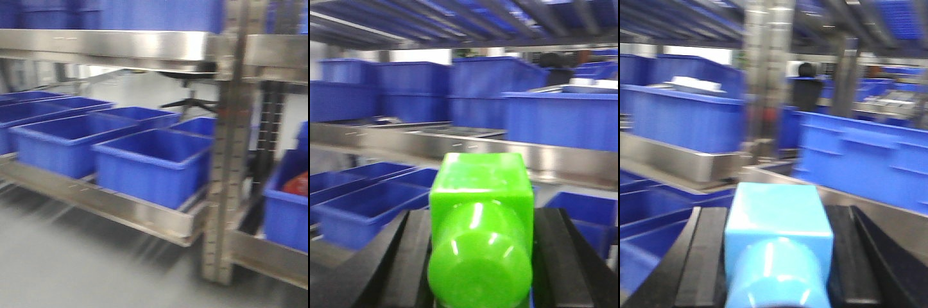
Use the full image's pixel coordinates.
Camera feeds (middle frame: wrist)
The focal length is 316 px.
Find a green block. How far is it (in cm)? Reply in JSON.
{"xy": [479, 185], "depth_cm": 9.4}
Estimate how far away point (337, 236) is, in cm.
146.7
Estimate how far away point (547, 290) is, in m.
0.081
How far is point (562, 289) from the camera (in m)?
0.076
